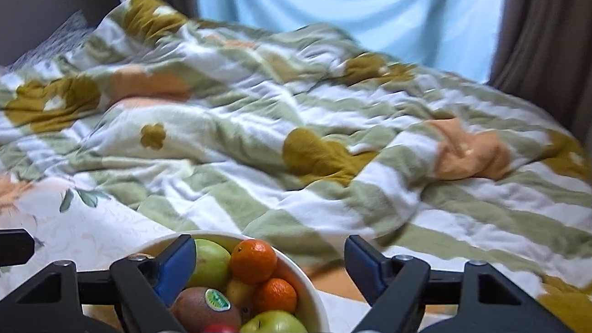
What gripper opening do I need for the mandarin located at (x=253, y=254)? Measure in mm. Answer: 35 millimetres
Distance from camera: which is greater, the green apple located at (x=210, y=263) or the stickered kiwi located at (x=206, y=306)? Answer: the green apple
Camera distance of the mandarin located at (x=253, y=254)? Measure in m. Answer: 0.249 metres
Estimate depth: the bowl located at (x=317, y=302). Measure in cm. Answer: 23.3 centimetres
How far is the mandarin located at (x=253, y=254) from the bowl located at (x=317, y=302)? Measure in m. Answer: 0.060 metres
